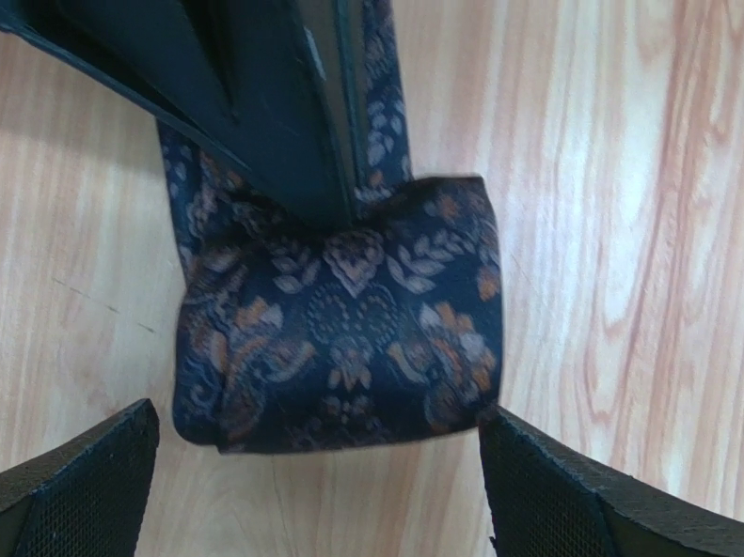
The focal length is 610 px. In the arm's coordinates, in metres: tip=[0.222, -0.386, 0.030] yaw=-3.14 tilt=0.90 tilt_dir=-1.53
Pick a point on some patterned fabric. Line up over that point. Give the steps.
Patterned fabric: at (342, 322)
Where the gripper would land: (316, 421)
Gap right in the picture ≈ 0.007 m
Gap up in the picture ≈ 0.023 m
Picture right, in the arm's axes = (cos(yaw), sin(yaw)) = (cos(-3.14), sin(-3.14)) = (-1.000, -0.002)
Picture up, in the arm's axes = (-sin(yaw), cos(yaw)) = (0.002, -1.000)
Move = gap right · picture right + gap up · picture up = 0.007 · (-1.000, -0.002) + 0.023 · (0.002, -1.000) = (-0.007, -0.023) m
Goal = tip + move = (0.222, -0.386) + (-0.007, -0.023) = (0.215, -0.409) m
Length of the move = √((-0.007)² + (-0.023)²) = 0.024 m
Lined up already (within 0.02 m)? 0.024 ≥ 0.02, so no
